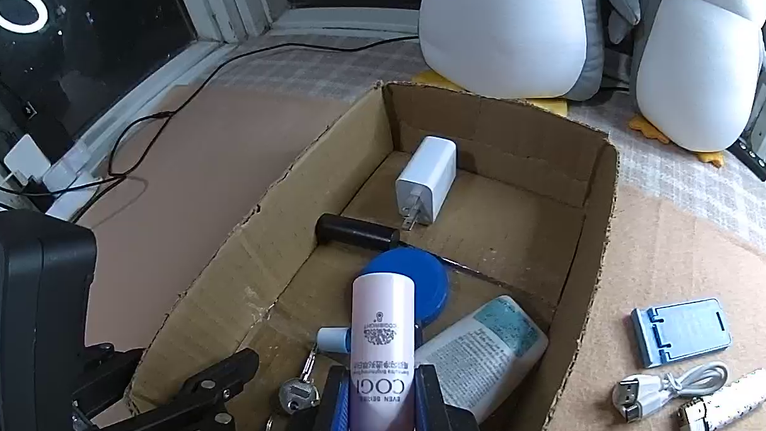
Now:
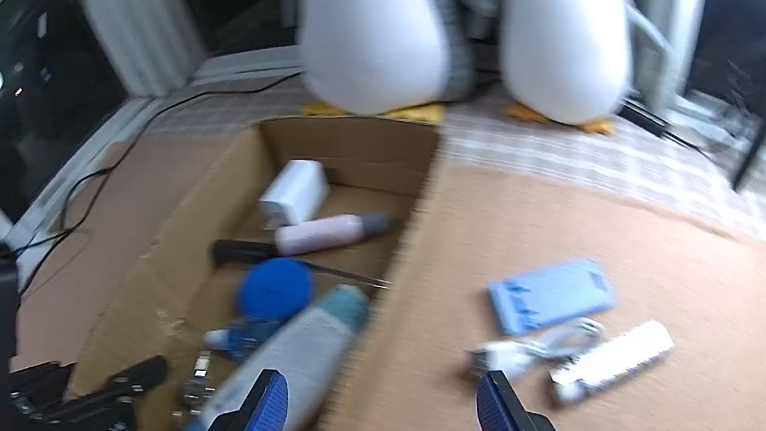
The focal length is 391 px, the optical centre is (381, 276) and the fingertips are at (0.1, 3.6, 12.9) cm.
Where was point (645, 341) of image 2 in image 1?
[753, 387]
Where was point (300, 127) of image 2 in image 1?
[434, 100]
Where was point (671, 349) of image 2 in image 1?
out of view
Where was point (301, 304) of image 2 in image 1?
[440, 308]
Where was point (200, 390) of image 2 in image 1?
[301, 396]
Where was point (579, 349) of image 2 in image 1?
[709, 390]
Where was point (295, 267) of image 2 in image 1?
[434, 263]
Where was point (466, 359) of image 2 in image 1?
[608, 388]
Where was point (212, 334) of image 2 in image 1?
[326, 333]
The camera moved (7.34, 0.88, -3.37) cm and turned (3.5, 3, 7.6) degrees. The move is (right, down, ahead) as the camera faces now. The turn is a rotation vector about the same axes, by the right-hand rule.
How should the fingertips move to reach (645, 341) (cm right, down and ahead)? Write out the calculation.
In image 1: (753, 387)
Lens distortion: too large to triangulate
Depth by eye: about 19.0 cm
Right of the camera: about 15.7 cm
Down from the camera: about 3.8 cm
Offset = (right, down, depth) - fingertips = (15.7, 3.8, 19.0) - (0.1, 3.6, 12.9) = (15.6, 0.2, 6.1) cm
Would the fingertips close on that exact spot? no
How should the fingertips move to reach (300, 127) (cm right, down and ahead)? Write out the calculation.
In image 1: (434, 100)
Lens distortion: too large to triangulate
Depth by eye: about 28.6 cm
Right of the camera: about -6.3 cm
Down from the camera: about -11.7 cm
Offset = (right, down, depth) - fingertips = (-6.3, -11.7, 28.6) - (0.1, 3.6, 12.9) = (-6.4, -15.3, 15.7) cm
Would the fingertips close on that exact spot? no
